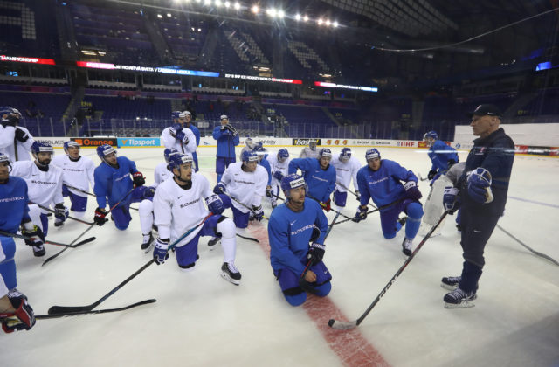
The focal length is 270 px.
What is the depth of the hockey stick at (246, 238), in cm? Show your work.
Edges: (236, 234), (259, 241)
Actual size ≈ 38.3 cm
Size in the image = √((259 - 236)² + (241 - 234)²) = 24 px
Depth = focal length · actual size / size in the image = 270 · 38.3 / 24 = 430.9 cm
